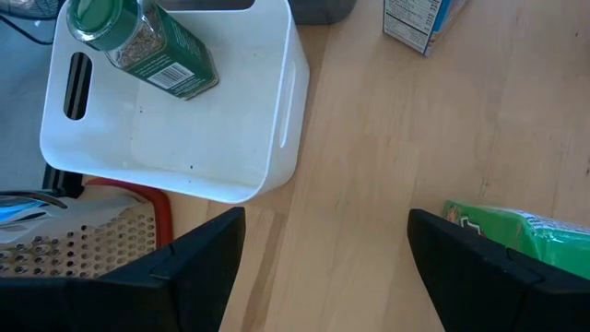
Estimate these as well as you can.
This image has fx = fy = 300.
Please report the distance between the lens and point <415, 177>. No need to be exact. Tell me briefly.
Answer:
The depth is 23 cm.
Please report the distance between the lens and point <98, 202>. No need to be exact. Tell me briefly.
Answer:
The depth is 25 cm.
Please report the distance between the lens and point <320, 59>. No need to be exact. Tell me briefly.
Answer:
The depth is 26 cm.
